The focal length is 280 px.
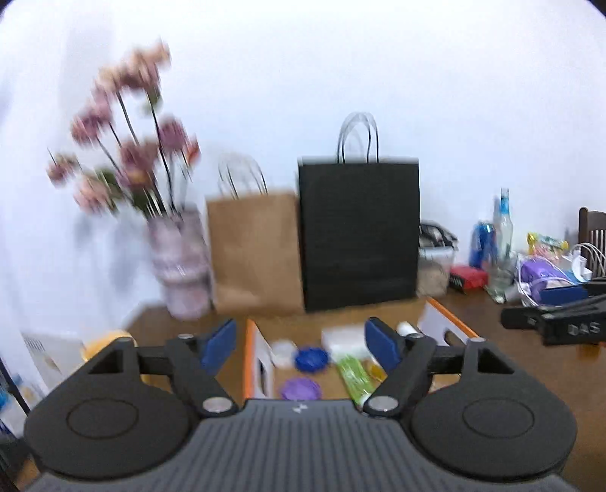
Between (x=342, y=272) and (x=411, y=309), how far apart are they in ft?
0.559

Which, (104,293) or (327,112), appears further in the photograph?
(104,293)

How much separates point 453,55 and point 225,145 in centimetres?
68.5

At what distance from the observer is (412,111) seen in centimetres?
61.7

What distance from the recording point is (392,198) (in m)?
0.563

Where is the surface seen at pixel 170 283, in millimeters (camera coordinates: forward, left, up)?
(570, 287, -68)

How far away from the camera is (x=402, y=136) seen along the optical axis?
63.4 cm

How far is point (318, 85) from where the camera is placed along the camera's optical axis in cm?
59.0

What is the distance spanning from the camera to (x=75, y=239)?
64.2 centimetres

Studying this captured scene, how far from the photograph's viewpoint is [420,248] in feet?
1.981

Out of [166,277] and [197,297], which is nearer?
[166,277]

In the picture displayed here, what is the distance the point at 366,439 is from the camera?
0.047 m

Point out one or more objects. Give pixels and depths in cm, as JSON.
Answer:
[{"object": "green bottle", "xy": [354, 375], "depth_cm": 37.5}, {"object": "purple lid", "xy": [301, 388], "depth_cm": 36.0}]

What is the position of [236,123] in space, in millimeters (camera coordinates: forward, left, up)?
(603, 153, 302)

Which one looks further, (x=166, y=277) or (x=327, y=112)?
(x=327, y=112)

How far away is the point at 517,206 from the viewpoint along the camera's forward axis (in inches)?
27.59

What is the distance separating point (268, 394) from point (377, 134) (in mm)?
602

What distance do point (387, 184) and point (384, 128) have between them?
0.592 feet
